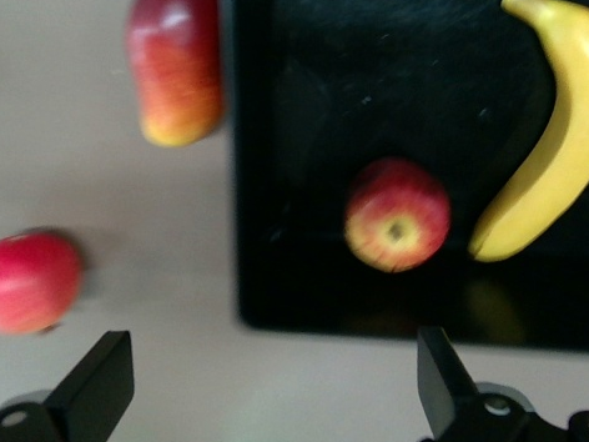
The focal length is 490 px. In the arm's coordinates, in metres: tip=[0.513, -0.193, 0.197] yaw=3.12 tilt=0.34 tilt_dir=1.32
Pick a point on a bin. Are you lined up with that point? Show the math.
Bin: pixel (404, 64)
Going straight down, the gripper lands at: (315, 126)
Offset right in the image ≈ 0.062 m
Offset up in the image ≈ 0.045 m
Image right, in the arm's axes = (cos(yaw), sin(yaw)) = (cos(3.12), sin(3.12)) = (-1.000, 0.022)
Image up, in the arm's axes = (-sin(yaw), cos(yaw)) = (-0.022, -1.000)
Move = offset right * image right + offset up * image up = 0.062 * (-1.000, 0.022) + 0.045 * (-0.022, -1.000) = (-0.063, -0.044) m
Target = tip + move = (0.513, -0.193) + (-0.063, -0.044) = (0.450, -0.237) m
Length of the move = sqrt((-0.063)^2 + (-0.044)^2) = 0.077 m
Lined up (within 0.02 m)? 0.077 >= 0.02, so no
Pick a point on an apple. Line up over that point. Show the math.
Apple: pixel (398, 216)
Going straight down, the gripper lands at: (315, 126)
Offset right in the image ≈ 0.056 m
Offset up in the image ≈ -0.037 m
Image right, in the arm's axes = (cos(yaw), sin(yaw)) = (cos(3.12), sin(3.12)) = (-1.000, 0.022)
Image up, in the arm's axes = (-sin(yaw), cos(yaw)) = (-0.022, -1.000)
Move = offset right * image right + offset up * image up = 0.056 * (-1.000, 0.022) + (-0.037) * (-0.022, -1.000) = (-0.055, 0.038) m
Target = tip + move = (0.513, -0.193) + (-0.055, 0.038) = (0.458, -0.155) m
Length of the move = sqrt((-0.055)^2 + 0.038^2) = 0.067 m
Already lined up (within 0.02 m)? 0.067 >= 0.02, so no
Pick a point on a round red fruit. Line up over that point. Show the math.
Round red fruit: pixel (23, 282)
Going straight down, the gripper lands at: (315, 126)
Offset right in the image ≈ -0.217 m
Offset up in the image ≈ -0.105 m
Image right, in the arm's axes = (cos(yaw), sin(yaw)) = (cos(3.12), sin(3.12)) = (-1.000, 0.022)
Image up, in the arm's axes = (-sin(yaw), cos(yaw)) = (-0.022, -1.000)
Move = offset right * image right + offset up * image up = -0.217 * (-1.000, 0.022) + (-0.105) * (-0.022, -1.000) = (0.219, 0.100) m
Target = tip + move = (0.513, -0.193) + (0.219, 0.100) = (0.732, -0.093) m
Length of the move = sqrt(0.219^2 + 0.100^2) = 0.241 m
Already lined up (within 0.02 m)? 0.241 >= 0.02, so no
